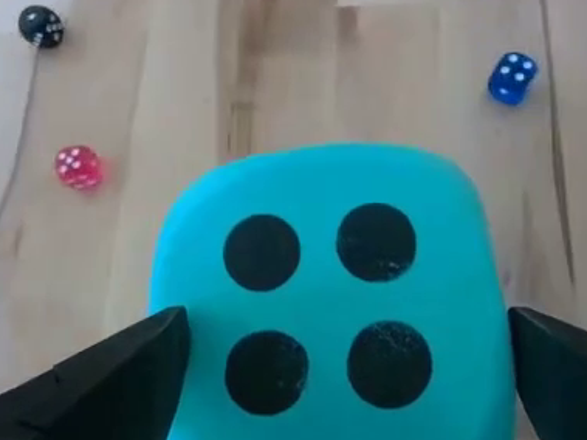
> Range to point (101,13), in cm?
That's 25 cm.
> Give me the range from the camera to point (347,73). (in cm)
I'd estimate 21 cm.
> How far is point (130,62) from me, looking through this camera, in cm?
Looks like 23 cm.
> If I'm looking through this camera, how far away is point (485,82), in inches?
Its depth is about 8 in.
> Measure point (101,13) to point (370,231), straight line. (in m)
My estimate is 0.20 m.
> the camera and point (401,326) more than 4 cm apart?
yes
